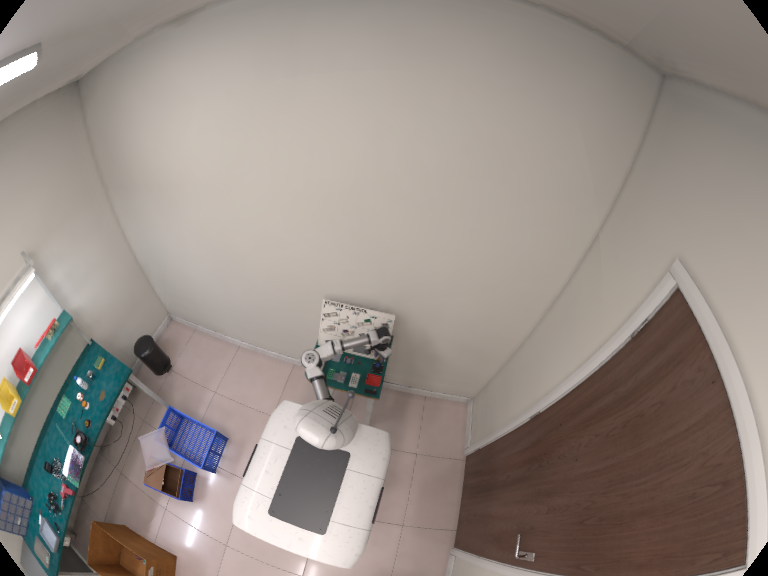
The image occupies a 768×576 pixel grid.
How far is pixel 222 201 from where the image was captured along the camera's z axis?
4.104ft

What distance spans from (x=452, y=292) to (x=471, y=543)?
1.63 metres

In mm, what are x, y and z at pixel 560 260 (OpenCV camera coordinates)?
(818, -127, 1103)

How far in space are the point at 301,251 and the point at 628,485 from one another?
169.5 cm

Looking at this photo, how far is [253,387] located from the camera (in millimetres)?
2144

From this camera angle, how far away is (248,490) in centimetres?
62.9

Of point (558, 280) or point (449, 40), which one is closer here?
point (449, 40)

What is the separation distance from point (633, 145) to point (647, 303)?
0.61m

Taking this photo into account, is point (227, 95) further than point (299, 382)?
No

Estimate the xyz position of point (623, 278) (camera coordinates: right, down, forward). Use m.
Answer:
(0.884, -0.035, 0.755)

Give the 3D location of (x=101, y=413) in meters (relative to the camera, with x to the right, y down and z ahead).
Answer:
(-1.903, 0.845, 1.021)

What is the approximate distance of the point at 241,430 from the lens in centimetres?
185.7

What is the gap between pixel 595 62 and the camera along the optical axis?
1.666ft

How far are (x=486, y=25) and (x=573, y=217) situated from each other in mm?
811

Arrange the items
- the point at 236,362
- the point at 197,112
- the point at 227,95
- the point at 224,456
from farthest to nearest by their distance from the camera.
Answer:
the point at 236,362 → the point at 224,456 → the point at 197,112 → the point at 227,95

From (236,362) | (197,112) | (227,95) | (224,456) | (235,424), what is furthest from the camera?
(236,362)

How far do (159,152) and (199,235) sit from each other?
596 millimetres

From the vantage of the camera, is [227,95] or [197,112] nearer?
[227,95]

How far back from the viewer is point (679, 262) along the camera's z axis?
47.2cm

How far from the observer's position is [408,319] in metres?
1.61

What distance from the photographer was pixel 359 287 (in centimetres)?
149.9

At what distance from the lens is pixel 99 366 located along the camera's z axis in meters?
1.22

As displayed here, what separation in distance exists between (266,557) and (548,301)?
252.0 cm
